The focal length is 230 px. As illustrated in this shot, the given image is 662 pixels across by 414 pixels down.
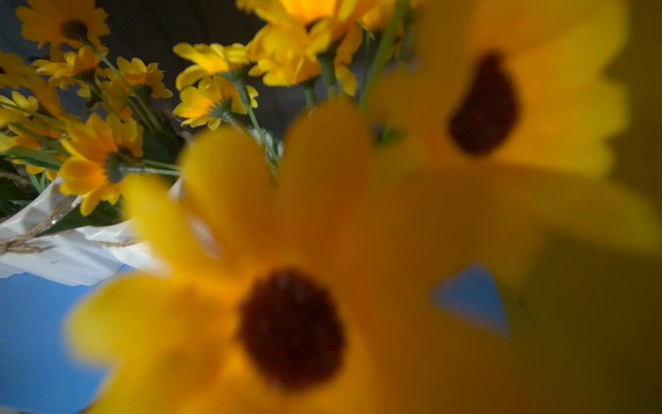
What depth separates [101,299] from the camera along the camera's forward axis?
0.072 meters

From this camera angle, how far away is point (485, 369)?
0.060 meters

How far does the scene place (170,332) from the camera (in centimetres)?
7.0

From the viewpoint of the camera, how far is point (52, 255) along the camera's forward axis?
6.90 inches

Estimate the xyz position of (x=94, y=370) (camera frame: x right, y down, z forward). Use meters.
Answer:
(-0.163, 0.112, 0.167)

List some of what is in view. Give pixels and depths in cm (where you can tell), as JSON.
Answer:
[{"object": "blue board", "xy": [32, 341]}, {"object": "white ribbed pot", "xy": [71, 247], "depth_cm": 17.3}]

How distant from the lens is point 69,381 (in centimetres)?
16.5

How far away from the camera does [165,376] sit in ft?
0.213

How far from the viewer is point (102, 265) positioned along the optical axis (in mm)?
196

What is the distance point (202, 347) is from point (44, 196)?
18.3 cm

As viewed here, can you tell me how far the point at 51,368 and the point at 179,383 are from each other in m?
0.206

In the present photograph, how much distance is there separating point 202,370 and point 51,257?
0.203 metres

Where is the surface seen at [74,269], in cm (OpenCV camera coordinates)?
(-20.4, 5.2, 19.2)

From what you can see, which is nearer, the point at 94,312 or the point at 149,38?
the point at 94,312

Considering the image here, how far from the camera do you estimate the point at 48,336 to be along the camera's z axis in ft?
0.614

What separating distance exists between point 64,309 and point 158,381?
0.727 ft

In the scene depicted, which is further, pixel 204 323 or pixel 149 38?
pixel 149 38
